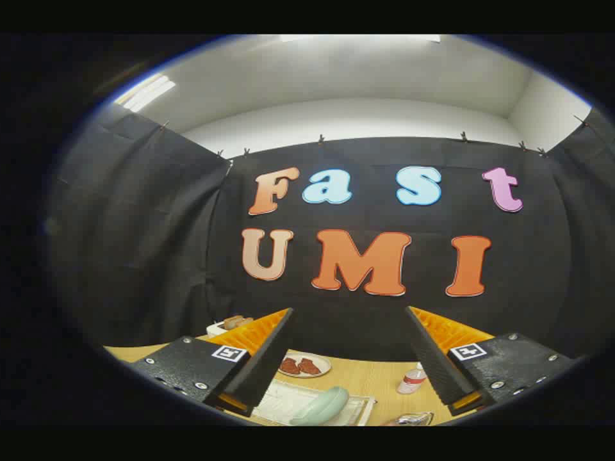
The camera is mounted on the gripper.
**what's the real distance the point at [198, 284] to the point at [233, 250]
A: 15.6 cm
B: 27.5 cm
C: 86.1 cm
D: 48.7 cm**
B

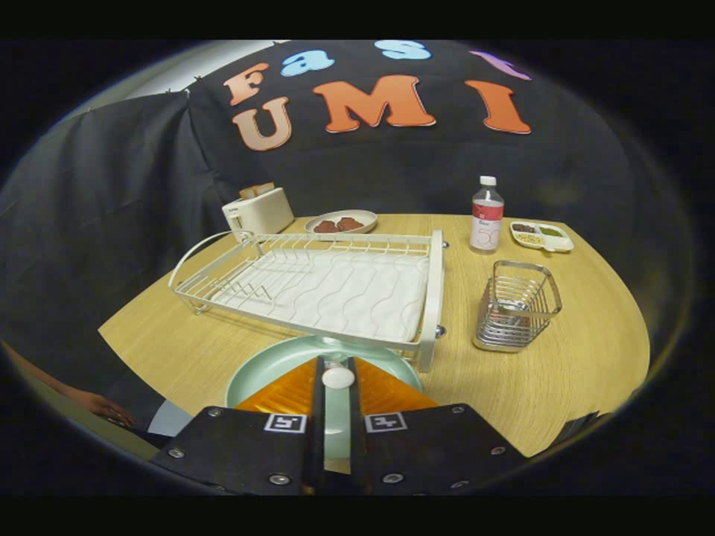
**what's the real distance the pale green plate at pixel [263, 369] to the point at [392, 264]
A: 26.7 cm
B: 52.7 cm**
A

